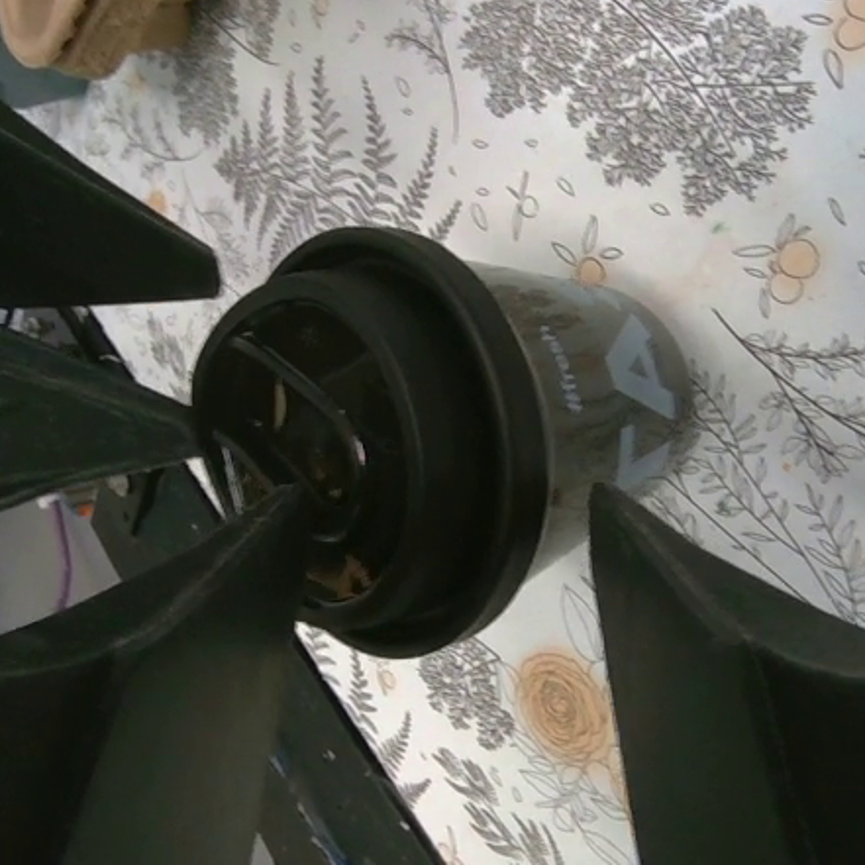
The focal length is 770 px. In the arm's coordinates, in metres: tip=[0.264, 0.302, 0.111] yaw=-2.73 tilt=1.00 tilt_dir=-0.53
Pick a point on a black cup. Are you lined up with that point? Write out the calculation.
Black cup: at (448, 403)
Going straight down, the gripper lands at: (448, 501)
Error right in the image ≈ 0.009 m
Error up in the image ≈ 0.021 m
Image right, in the arm's axes = (cos(yaw), sin(yaw)) = (cos(-2.73), sin(-2.73)) = (-0.916, -0.400)
Image up, in the arm's axes = (-sin(yaw), cos(yaw)) = (0.400, -0.916)
Move = error right * image right + error up * image up = 0.009 * (-0.916, -0.400) + 0.021 * (0.400, -0.916) = (0.000, -0.023) m
Target = tip + move = (0.264, 0.302) + (0.000, -0.023) = (0.264, 0.279) m
Distance to move = sqrt(0.000^2 + (-0.023)^2) = 0.023 m
Lined up (within 0.02 m)? 0.023 >= 0.02, so no
